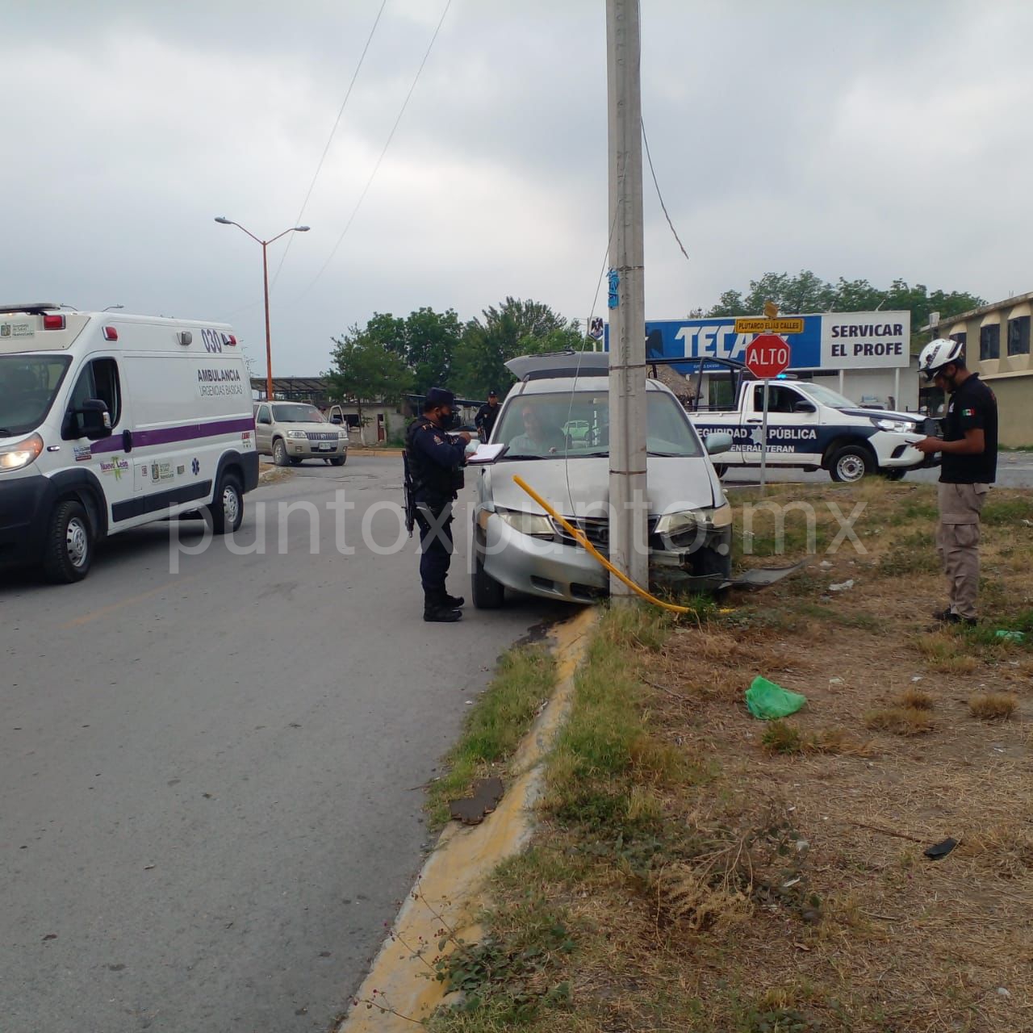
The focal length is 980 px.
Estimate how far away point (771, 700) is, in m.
5.11
